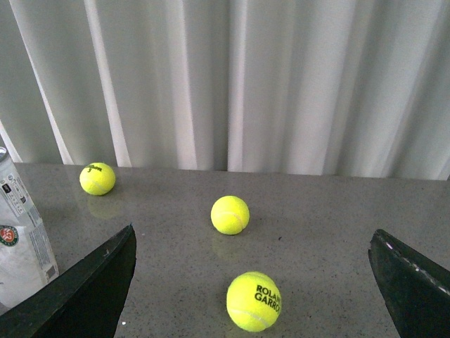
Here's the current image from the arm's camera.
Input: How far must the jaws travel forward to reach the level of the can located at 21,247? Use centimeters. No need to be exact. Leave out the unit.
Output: 16
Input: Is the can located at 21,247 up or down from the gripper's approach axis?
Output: down
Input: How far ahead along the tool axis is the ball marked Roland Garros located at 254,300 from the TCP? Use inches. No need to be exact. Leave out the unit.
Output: 5
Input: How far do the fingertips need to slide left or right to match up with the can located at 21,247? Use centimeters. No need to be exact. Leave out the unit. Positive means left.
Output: 24
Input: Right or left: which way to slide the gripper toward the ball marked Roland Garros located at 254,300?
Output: right
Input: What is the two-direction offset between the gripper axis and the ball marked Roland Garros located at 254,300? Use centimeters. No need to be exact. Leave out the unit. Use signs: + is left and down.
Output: [-2, 22]
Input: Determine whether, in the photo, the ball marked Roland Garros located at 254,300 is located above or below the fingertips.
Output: below
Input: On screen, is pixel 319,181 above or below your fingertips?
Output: above
